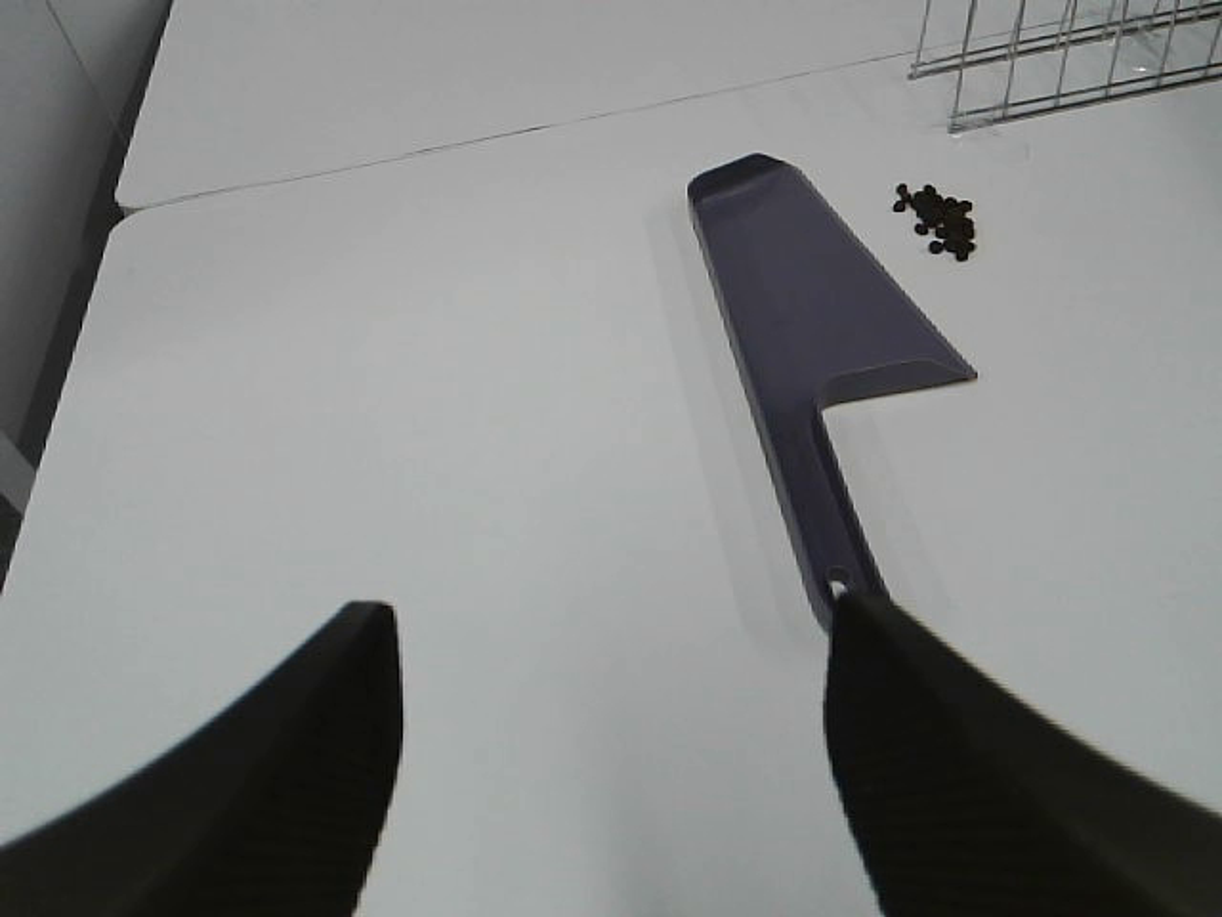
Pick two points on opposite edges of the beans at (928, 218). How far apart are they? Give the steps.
Actual span ≈ 5.2 cm
Edges: (894, 203), (974, 238)
Span in the image = √((974 − 894)² + (238 − 203)²) = 87 px
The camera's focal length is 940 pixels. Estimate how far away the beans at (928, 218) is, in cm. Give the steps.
Depth = focal length × actual span / span in the image = 940 × 5.2 / 87 = 56.2 cm
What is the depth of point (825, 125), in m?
0.643
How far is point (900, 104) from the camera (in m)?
0.649
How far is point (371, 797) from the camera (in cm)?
10.7
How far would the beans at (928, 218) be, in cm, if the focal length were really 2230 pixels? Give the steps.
Depth = focal length × actual span / span in the image = 2230 × 5.2 / 87 = 133.3 cm
